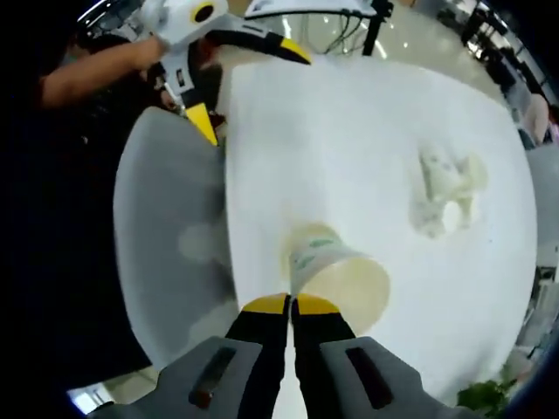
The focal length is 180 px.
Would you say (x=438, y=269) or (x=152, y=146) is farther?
(x=438, y=269)

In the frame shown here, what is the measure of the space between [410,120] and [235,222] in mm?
398

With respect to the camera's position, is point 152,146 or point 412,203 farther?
point 412,203

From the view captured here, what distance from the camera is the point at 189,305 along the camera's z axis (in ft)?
0.83

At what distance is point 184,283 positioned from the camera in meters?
0.25

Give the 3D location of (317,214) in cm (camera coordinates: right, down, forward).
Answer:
(4.6, 0.3, 28.5)

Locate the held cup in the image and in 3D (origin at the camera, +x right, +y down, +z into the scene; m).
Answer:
(336, 270), at (0.027, 0.031, 0.095)

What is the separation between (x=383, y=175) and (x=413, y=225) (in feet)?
0.34

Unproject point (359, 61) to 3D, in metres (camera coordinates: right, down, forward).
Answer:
(0.174, -0.367, 0.313)

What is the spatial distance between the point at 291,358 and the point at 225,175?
352mm

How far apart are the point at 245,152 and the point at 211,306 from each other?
0.29 metres

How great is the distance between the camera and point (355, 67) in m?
0.31

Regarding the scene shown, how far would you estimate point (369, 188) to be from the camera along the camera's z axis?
282 millimetres

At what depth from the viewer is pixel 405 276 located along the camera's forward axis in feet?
0.85

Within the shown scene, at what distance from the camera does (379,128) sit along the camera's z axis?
291 mm

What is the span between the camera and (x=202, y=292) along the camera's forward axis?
281 mm

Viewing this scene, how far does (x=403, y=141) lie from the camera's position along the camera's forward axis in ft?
0.93
